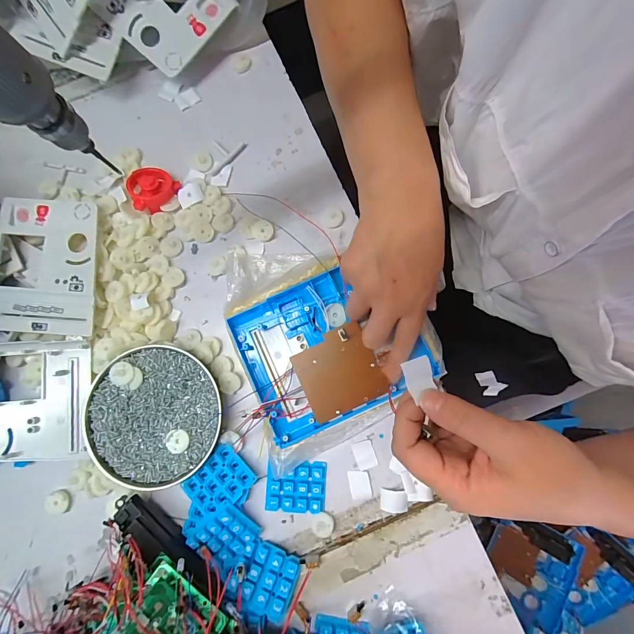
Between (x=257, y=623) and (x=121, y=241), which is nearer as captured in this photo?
(x=257, y=623)

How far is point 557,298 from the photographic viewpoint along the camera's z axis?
0.831 feet

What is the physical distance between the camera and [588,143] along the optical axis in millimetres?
203

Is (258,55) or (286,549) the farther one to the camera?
(258,55)

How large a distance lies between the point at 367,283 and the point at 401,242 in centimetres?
4.1

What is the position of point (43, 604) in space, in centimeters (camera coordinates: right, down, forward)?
(-26.7, 28.0, 33.2)

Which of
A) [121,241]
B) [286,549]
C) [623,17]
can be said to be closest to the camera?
[623,17]

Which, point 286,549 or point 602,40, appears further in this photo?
point 286,549

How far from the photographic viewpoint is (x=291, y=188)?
387 mm

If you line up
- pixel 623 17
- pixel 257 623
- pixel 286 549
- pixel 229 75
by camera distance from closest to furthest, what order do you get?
1. pixel 623 17
2. pixel 257 623
3. pixel 286 549
4. pixel 229 75

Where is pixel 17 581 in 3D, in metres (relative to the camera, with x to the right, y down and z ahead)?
(-0.298, 0.263, 0.338)

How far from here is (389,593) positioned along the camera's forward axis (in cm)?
31.6

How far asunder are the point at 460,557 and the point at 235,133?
50.4cm

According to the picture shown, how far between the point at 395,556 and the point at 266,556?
12.2cm

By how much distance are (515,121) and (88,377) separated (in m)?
0.44

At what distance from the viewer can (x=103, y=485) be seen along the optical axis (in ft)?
1.13

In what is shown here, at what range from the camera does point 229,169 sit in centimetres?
39.1

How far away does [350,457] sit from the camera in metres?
0.35

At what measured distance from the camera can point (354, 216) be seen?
1.249 ft

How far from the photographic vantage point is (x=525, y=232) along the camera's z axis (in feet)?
0.82

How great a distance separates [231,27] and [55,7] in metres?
0.18

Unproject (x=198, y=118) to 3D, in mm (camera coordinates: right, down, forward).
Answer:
(-141, -236, 405)

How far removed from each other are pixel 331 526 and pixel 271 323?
20.9cm
